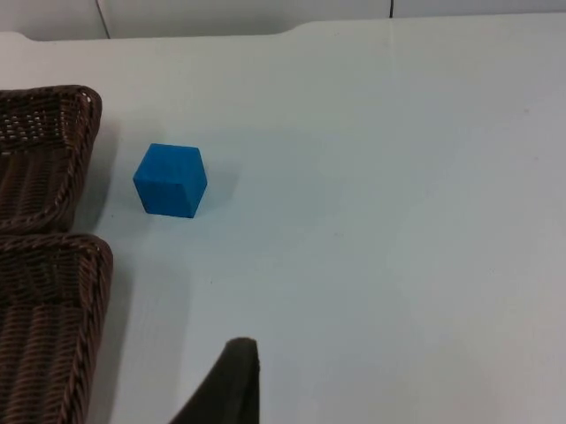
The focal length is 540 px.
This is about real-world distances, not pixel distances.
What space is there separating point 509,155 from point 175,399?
396mm

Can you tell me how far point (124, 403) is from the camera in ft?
1.33

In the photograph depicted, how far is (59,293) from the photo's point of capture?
0.45m

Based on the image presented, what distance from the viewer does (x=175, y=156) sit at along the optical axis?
1.662 ft

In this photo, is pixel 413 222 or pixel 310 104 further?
pixel 310 104

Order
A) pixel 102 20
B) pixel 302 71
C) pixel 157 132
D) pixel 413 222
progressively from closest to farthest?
1. pixel 413 222
2. pixel 157 132
3. pixel 302 71
4. pixel 102 20

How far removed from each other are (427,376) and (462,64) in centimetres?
41.1

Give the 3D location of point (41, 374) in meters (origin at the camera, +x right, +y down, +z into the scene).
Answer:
(-0.182, 0.112, 0.412)

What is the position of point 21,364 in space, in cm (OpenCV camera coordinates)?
(-20.0, 10.6, 41.9)

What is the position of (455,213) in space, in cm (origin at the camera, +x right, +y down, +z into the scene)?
(16.2, -1.3, 50.3)

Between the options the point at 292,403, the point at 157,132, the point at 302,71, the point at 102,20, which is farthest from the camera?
the point at 102,20

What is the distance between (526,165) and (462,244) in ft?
0.41

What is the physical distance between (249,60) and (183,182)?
0.27m

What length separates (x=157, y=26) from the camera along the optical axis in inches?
29.84

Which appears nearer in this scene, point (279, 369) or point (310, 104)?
point (279, 369)

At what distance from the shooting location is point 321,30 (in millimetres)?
722

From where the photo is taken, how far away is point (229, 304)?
454 mm

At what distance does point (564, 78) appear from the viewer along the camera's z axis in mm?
622

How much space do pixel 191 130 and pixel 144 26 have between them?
246 millimetres

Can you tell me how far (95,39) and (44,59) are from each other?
8.8 centimetres

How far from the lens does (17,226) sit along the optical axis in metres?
0.44

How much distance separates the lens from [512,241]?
1.568 feet

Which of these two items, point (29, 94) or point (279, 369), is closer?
point (279, 369)
